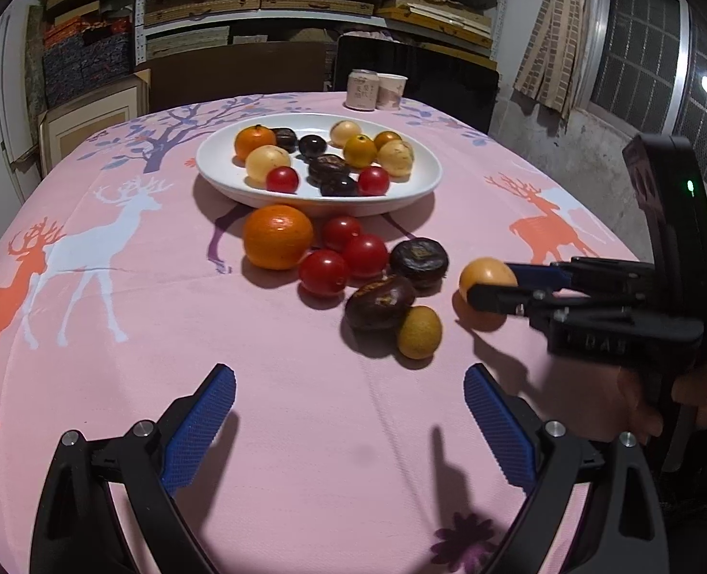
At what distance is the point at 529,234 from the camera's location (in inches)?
11.25

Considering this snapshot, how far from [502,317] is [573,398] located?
0.08 metres

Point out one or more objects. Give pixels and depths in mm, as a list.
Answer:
- pink can (363,90): 513 mm
- white plate (219,163): 269 mm
- small yellow-brown fruit (419,332): 151 mm
- yellow-orange fruit (486,276): 175 mm
- paper cup (392,91): 540 mm

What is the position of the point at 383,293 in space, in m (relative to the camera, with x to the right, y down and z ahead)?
(0.016, 0.004, 0.155)

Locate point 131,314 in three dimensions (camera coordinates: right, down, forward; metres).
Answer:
(-0.142, 0.018, 0.150)

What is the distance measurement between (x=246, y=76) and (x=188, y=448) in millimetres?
1443

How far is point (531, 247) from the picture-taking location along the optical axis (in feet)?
0.88

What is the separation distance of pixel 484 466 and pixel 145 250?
0.27 meters

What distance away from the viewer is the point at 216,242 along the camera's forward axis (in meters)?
0.21

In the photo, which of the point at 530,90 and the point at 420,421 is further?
the point at 530,90

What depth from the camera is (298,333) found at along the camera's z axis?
165 millimetres

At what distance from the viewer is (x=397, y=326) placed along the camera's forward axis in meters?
0.16

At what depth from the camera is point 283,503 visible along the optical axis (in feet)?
0.33

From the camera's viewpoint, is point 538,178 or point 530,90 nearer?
point 538,178

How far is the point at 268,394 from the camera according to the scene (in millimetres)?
137

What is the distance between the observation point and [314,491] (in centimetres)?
10.7

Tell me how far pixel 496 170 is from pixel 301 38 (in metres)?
1.29

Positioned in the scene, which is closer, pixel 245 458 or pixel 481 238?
pixel 245 458
